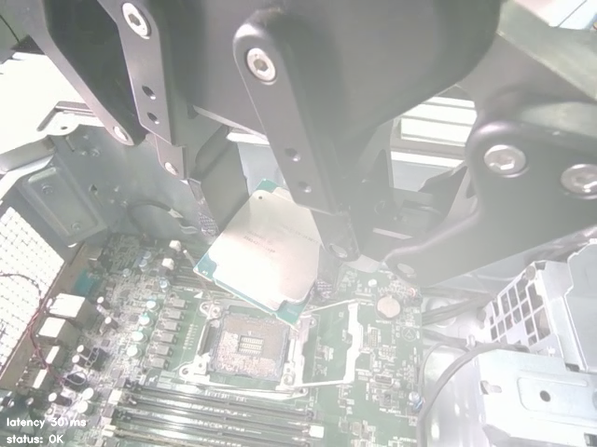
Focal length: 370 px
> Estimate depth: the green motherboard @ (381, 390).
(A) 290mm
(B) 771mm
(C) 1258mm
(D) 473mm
(A)
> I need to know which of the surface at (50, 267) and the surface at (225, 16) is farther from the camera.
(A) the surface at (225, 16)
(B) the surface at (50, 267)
(B)
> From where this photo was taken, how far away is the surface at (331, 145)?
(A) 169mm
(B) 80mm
(B)
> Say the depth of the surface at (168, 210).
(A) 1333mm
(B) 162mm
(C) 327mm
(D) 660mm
(C)
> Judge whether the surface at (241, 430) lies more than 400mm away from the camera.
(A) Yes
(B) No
(B)
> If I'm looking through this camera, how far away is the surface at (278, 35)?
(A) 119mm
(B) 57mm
(B)
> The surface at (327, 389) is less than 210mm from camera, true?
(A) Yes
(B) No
(B)
